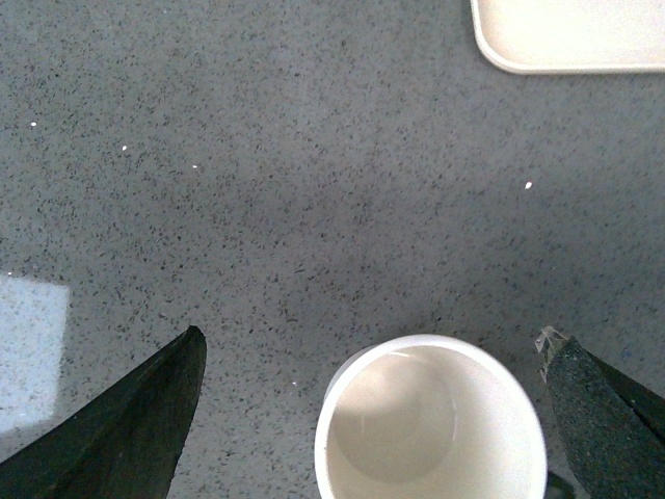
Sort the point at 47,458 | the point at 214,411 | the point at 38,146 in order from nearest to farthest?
the point at 47,458, the point at 214,411, the point at 38,146

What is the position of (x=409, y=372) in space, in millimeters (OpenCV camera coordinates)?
(47, 70, 250)

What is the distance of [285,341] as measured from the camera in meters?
0.251

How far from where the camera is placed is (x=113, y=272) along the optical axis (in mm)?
256

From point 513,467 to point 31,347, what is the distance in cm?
26.9

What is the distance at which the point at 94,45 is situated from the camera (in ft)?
0.972

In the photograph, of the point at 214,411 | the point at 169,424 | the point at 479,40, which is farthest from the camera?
the point at 479,40

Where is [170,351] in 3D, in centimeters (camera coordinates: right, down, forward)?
(-3.4, 2.0, 8.7)

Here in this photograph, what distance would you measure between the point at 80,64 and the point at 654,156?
1.351 ft

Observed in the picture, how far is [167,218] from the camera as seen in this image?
0.873ft

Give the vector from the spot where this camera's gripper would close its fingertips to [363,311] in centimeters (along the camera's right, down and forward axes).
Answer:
(1.1, 1.3, 15.6)

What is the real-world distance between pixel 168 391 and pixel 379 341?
185mm

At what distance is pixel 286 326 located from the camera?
25.3 cm

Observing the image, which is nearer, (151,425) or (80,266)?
(151,425)

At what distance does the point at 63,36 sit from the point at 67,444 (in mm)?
336

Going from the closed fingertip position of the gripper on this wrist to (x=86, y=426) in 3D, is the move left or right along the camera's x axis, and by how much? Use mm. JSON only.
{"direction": "left", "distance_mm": 49}

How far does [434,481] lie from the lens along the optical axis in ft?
0.764

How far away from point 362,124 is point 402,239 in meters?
0.086

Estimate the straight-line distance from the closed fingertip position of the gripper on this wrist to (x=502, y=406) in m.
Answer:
0.115

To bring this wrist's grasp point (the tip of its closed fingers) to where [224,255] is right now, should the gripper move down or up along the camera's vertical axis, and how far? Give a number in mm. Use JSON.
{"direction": "up", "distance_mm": 22}

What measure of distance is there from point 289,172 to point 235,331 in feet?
0.357

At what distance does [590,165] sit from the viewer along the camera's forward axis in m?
0.287

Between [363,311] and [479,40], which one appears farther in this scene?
[479,40]

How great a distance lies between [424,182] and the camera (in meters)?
0.278

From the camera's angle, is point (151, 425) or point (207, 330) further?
point (207, 330)

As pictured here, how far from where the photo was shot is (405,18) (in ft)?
1.019

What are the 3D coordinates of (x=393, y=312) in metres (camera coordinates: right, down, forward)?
(0.038, 0.035, 0.258)
